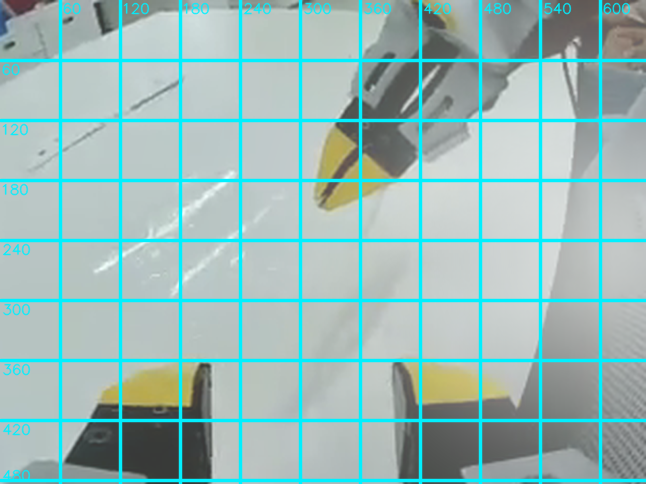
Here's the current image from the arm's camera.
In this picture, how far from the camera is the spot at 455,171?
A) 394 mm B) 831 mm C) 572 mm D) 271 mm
A)
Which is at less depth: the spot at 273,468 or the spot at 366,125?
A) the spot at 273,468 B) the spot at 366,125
A)
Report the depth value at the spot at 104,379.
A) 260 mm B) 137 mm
A)
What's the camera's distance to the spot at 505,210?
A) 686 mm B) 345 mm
B)
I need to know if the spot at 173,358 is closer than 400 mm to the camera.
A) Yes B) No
A)
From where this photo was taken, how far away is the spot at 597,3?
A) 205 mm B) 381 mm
A)
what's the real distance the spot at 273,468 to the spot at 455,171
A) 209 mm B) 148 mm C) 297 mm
C)
